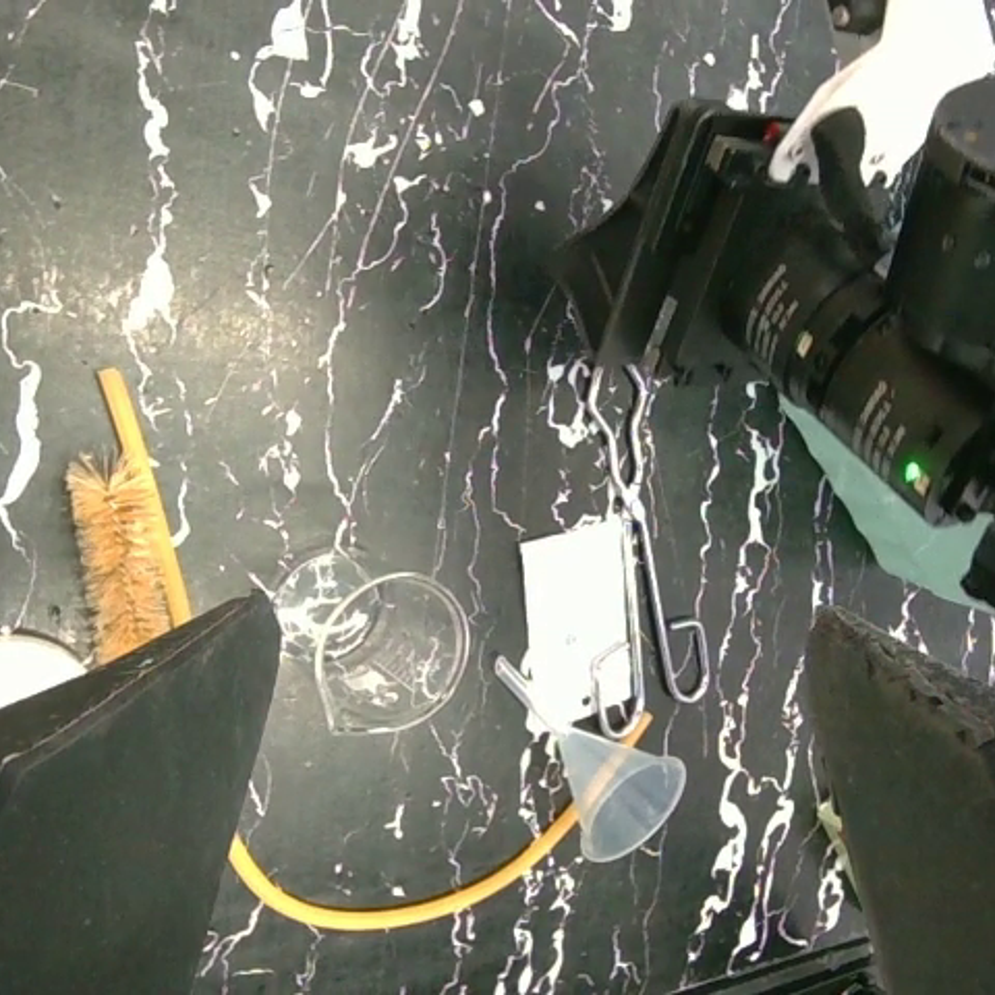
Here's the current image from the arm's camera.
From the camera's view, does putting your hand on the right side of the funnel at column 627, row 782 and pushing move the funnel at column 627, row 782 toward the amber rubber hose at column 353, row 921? yes
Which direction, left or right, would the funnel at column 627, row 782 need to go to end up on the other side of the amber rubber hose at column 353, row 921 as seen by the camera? left
